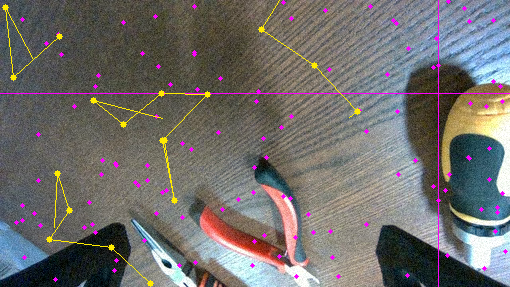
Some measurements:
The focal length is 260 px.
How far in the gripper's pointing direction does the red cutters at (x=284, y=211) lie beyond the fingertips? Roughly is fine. About 6 cm
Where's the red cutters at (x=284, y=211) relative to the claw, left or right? Right
